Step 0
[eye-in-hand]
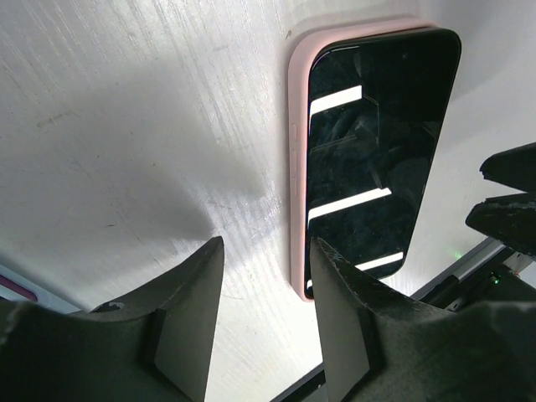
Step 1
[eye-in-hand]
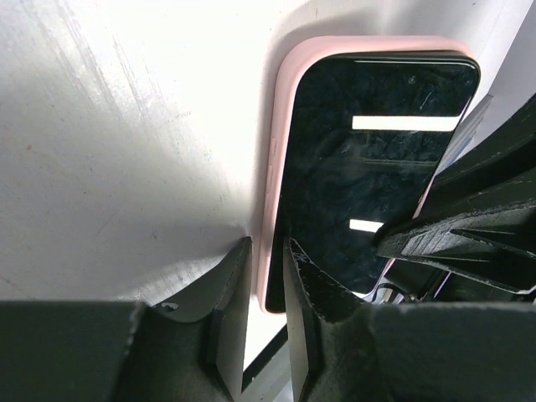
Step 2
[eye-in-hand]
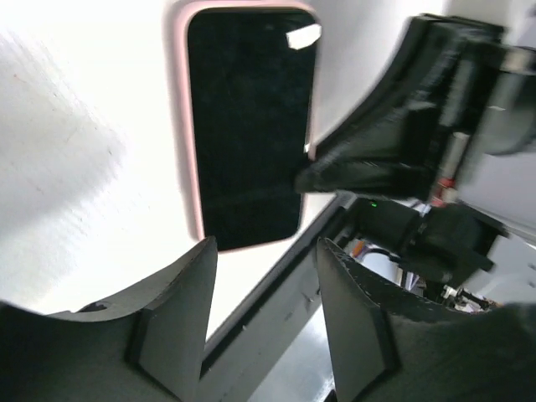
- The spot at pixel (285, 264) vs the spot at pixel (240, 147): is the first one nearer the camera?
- Nope
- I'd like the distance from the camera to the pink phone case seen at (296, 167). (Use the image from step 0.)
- I'd say 0.148 meters.
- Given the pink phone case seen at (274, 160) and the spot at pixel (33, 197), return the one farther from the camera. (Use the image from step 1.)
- The pink phone case seen at (274, 160), I'd say.
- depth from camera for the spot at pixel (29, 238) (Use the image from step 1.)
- 0.074 meters.
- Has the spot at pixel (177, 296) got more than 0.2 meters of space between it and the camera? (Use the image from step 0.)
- Nope
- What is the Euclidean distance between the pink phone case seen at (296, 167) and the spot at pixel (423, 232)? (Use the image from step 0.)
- Somewhere around 0.155 meters.
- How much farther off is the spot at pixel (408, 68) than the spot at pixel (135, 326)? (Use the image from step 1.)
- The spot at pixel (408, 68) is 0.072 meters farther back.
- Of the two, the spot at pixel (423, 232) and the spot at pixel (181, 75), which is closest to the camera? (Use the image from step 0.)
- It looks like the spot at pixel (181, 75) is nearer.
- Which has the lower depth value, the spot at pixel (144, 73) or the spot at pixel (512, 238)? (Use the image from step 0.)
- Looks like the spot at pixel (144, 73).
